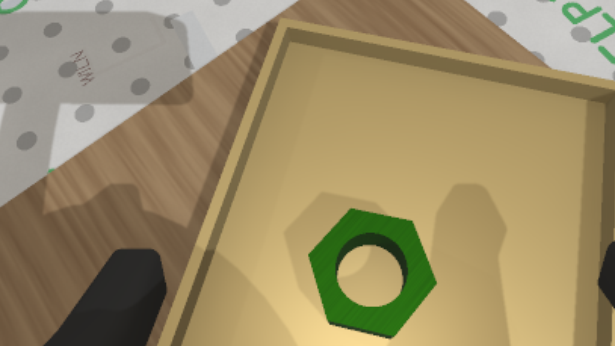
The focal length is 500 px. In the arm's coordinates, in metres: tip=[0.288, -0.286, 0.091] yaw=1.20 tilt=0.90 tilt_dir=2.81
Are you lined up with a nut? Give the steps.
Nut: at (387, 239)
Going straight down, the gripper lands at: (376, 292)
Error right in the picture ≈ 0.003 m
Error up in the picture ≈ 0.011 m
Picture right, in the arm's axes = (cos(yaw), sin(yaw)) = (cos(1.20), sin(1.20)) = (0.362, 0.932)
Picture up, in the arm's axes = (-sin(yaw), cos(yaw)) = (-0.932, 0.362)
Move = error right × picture right + error up × picture up = 0.003 × (0.362, 0.932) + 0.011 × (-0.932, 0.362) = (-0.009, 0.007) m
Target = tip + move = (0.288, -0.286) + (-0.009, 0.007) = (0.279, -0.279) m
Distance to move = √((-0.009)² + 0.007²) = 0.011 m
Lined up (within 0.02 m)? 0.011 < 0.02, so yes
